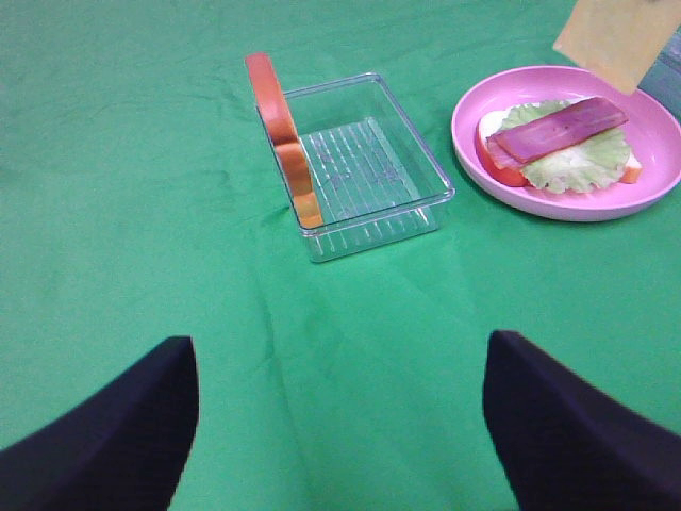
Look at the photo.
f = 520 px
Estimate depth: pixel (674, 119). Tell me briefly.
Looking through the camera, pixel (674, 119) is about 0.497 meters away.

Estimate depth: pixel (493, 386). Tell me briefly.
Looking through the camera, pixel (493, 386) is about 0.115 meters away.

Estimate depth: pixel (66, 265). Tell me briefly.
Looking through the camera, pixel (66, 265) is about 0.459 meters away.

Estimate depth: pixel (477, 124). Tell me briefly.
Looking through the camera, pixel (477, 124) is about 0.540 meters away.

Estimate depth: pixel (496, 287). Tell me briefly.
Looking through the camera, pixel (496, 287) is about 0.423 meters away.

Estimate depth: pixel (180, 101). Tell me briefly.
Looking through the camera, pixel (180, 101) is about 0.611 meters away.

